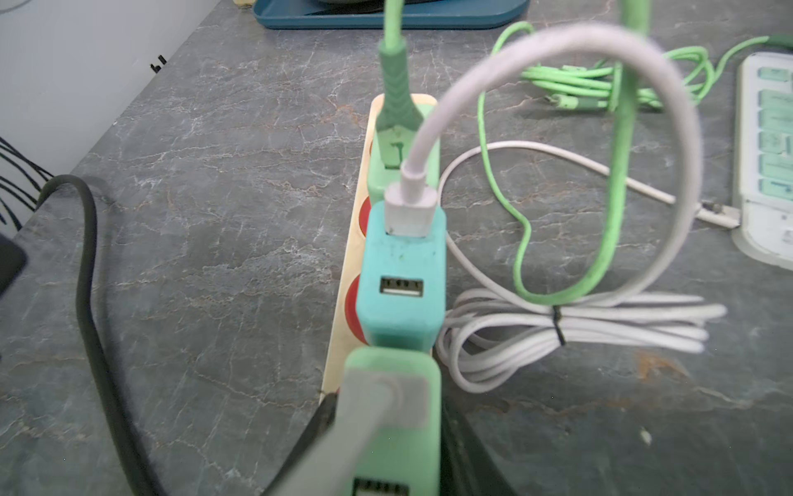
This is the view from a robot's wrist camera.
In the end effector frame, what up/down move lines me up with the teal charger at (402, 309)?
up 4.0 cm
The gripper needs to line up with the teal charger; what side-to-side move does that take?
right 0.3 cm
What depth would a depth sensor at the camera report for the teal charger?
7.5 cm
